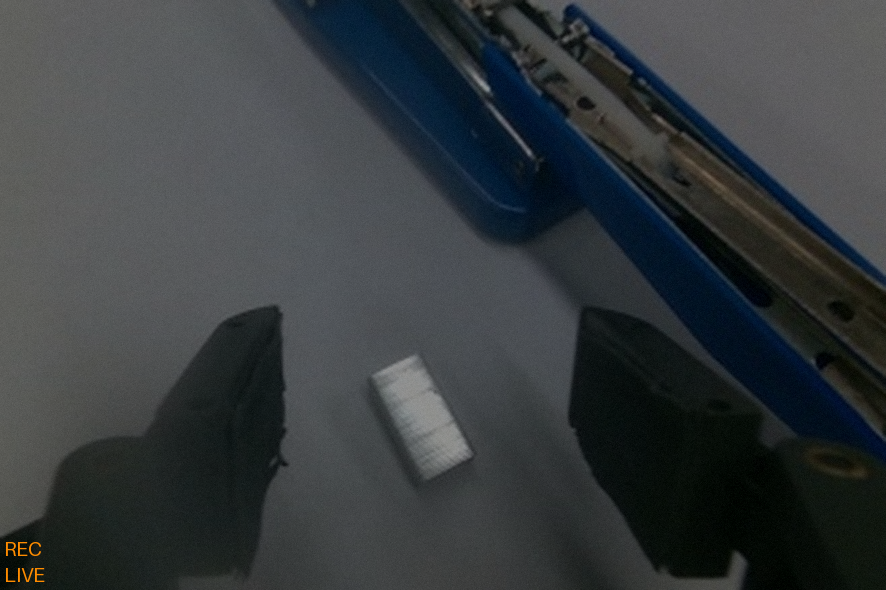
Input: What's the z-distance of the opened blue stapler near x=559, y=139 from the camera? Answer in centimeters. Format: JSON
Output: {"result_cm": 11.8}
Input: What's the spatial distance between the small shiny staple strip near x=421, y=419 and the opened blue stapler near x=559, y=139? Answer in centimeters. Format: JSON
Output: {"result_cm": 6.3}
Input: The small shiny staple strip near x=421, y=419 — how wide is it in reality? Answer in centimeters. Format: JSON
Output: {"result_cm": 1.3}
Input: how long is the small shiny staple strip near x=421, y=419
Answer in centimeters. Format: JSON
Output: {"result_cm": 2.4}
